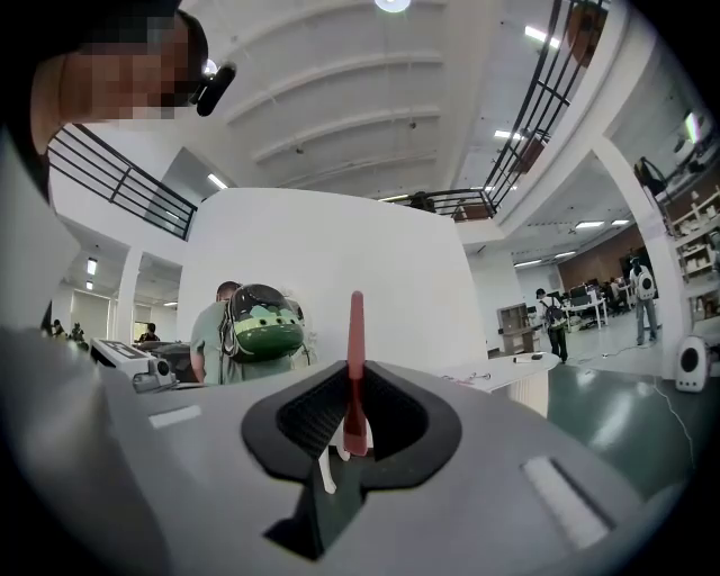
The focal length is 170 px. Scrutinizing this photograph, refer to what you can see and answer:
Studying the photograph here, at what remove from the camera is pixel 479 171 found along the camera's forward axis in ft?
14.737

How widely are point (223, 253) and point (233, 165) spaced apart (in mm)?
4120

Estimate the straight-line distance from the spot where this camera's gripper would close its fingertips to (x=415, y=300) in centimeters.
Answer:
129.1

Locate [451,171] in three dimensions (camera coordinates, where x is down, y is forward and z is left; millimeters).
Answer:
(-3234, 3954, -2619)

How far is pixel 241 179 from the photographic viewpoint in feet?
13.876

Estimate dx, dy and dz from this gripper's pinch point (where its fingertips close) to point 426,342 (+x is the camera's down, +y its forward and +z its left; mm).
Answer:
(393, 1121, -528)

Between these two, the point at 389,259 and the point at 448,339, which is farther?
the point at 389,259

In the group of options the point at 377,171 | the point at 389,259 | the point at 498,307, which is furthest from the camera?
the point at 377,171

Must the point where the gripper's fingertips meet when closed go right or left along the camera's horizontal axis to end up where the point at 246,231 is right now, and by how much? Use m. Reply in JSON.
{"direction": "left", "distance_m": 1.417}

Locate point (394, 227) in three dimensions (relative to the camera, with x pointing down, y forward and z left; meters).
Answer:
(-0.522, 1.485, -0.316)

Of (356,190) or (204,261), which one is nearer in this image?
(204,261)

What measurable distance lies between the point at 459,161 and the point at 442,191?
1.574 metres

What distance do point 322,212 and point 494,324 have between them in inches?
170.18

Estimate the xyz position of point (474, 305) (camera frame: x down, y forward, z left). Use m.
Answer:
(0.165, 1.218, -0.927)

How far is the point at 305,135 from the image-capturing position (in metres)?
3.587

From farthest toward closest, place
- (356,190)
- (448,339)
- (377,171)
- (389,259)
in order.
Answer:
(356,190) → (377,171) → (389,259) → (448,339)

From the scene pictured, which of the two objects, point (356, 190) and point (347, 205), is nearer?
point (347, 205)

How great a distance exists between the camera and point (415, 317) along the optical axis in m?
1.285

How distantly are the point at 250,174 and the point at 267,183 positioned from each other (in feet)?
2.310

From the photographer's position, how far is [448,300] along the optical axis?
49.79 inches

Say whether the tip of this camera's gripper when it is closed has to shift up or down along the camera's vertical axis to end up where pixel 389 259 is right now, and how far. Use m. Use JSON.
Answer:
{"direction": "up", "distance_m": 0.274}

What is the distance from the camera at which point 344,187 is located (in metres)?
5.613

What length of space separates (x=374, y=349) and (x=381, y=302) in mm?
385

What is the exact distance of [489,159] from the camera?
394.2 centimetres

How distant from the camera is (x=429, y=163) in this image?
4.672m

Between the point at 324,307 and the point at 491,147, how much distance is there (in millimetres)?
6556

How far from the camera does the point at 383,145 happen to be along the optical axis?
416.2 cm
